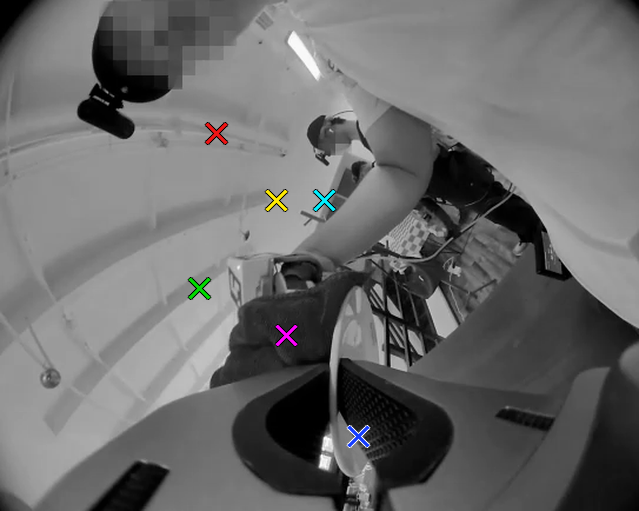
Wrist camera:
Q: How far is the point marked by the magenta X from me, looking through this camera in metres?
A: 0.09
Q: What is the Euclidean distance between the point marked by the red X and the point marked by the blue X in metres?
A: 2.81
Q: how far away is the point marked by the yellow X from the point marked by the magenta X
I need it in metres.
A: 4.64
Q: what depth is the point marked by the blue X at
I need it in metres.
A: 0.07
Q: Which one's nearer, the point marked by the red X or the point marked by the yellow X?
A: point marked by the red X
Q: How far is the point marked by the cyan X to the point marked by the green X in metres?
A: 3.40
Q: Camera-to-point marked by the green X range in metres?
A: 3.16
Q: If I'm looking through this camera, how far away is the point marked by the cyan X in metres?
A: 4.36
